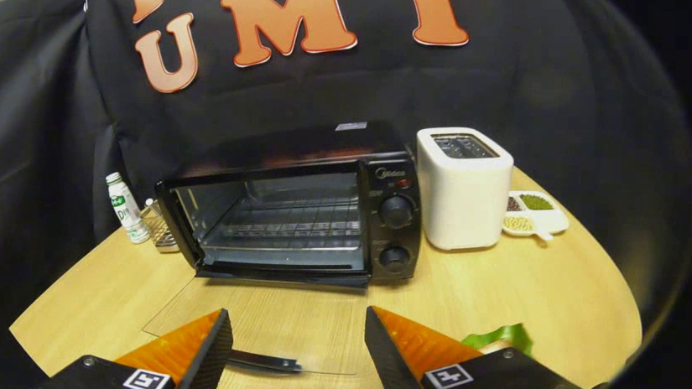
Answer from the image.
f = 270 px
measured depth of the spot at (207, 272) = 35cm
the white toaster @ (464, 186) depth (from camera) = 33cm
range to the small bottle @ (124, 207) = 44cm
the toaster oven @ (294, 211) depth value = 49cm
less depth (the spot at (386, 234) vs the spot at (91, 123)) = The spot at (386, 234)
